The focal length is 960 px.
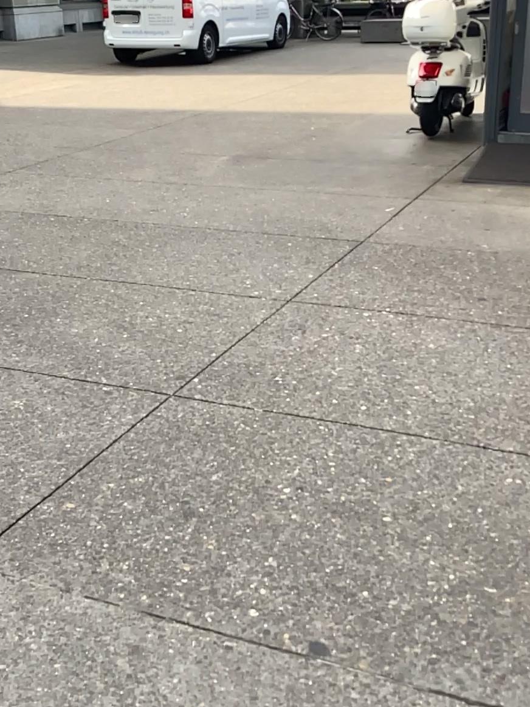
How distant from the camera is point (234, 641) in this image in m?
2.23

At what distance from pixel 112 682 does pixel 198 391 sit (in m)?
1.49

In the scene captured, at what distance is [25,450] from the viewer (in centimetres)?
310

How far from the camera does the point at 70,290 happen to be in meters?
4.50

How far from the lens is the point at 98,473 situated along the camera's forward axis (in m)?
2.96

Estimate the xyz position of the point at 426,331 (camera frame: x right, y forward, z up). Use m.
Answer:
(0.66, 3.95, 0.09)

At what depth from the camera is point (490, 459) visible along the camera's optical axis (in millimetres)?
2965

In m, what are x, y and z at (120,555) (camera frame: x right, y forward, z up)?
(-0.37, 2.55, -0.52)

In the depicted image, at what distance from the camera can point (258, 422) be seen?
10.6 ft

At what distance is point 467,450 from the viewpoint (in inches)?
119

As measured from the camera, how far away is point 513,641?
2207 millimetres

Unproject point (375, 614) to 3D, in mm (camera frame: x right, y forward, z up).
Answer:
(258, 2310, -604)

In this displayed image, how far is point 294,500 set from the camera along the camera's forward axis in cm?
279
